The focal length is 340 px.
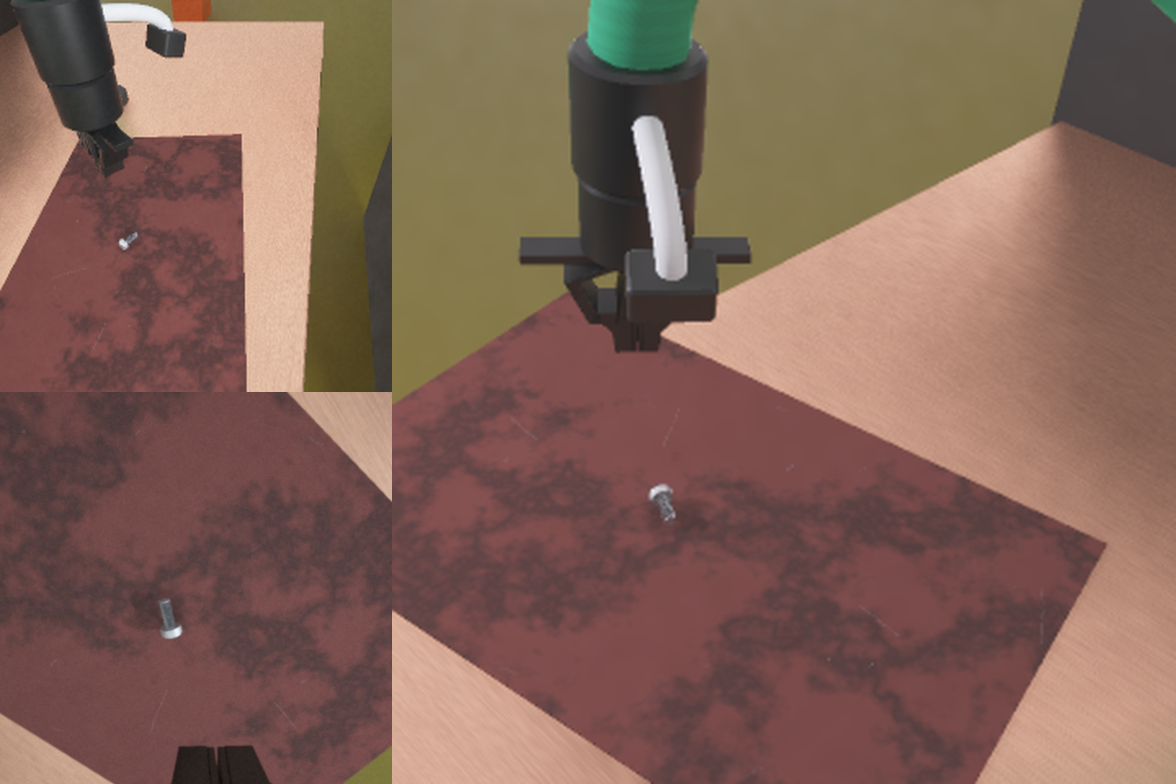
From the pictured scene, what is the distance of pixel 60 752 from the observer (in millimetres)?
290

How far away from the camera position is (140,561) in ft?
0.787

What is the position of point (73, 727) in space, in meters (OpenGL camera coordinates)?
(-0.102, -0.117, -0.281)

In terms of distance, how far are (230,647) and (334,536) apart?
0.108 m

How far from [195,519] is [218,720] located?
0.165 metres

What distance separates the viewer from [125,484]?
0.223 meters

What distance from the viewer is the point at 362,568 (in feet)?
0.826

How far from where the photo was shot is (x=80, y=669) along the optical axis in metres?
0.264

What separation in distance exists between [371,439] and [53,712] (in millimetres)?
304

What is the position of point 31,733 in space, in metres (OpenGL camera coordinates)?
(-0.139, -0.122, -0.282)

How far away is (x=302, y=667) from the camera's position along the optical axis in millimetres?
274

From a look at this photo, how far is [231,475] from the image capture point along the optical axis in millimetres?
226

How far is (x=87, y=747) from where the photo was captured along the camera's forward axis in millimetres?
287

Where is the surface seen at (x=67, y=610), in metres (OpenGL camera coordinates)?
(-0.094, -0.016, -0.248)

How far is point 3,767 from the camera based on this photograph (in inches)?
11.47
